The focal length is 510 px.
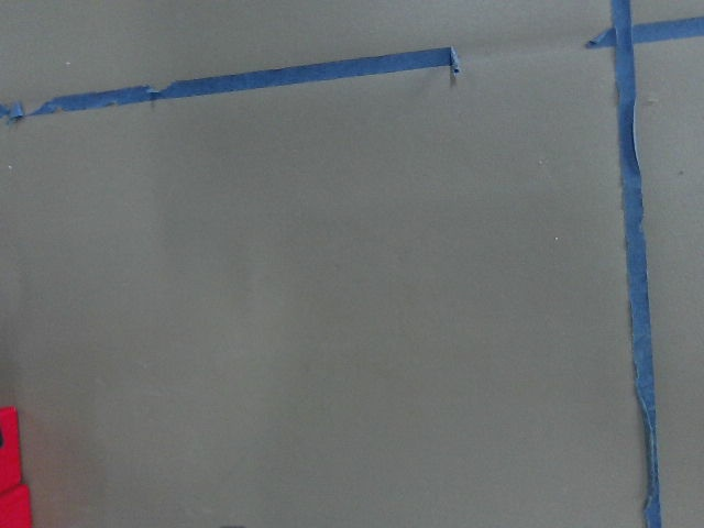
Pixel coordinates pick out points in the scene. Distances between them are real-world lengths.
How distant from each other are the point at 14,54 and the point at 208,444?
0.278 metres

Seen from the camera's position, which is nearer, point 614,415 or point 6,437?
point 614,415

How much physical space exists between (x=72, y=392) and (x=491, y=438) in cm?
25.9

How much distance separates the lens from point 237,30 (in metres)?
0.305

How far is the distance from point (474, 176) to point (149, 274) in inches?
8.04

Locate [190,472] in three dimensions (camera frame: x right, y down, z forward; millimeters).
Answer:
(-100, 129, 312)

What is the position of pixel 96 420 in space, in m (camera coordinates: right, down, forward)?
(-0.162, 0.100, 0.320)

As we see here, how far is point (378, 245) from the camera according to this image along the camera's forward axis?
295 mm

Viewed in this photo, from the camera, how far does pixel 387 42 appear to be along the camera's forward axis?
0.293m

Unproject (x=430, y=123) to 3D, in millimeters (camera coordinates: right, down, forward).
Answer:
(44, -79, 290)

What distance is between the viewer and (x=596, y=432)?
28.0 cm

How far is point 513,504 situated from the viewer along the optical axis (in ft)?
0.938

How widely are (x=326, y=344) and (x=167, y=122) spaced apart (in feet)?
0.546

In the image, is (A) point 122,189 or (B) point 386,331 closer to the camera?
(B) point 386,331

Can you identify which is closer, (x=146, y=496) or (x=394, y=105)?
(x=394, y=105)

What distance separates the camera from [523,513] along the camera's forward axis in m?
0.285

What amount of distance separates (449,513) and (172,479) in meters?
0.169

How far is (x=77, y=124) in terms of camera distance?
1.048ft

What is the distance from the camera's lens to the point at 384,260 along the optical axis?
294 mm

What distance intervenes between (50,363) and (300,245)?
18.0 cm

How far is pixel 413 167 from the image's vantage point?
291mm
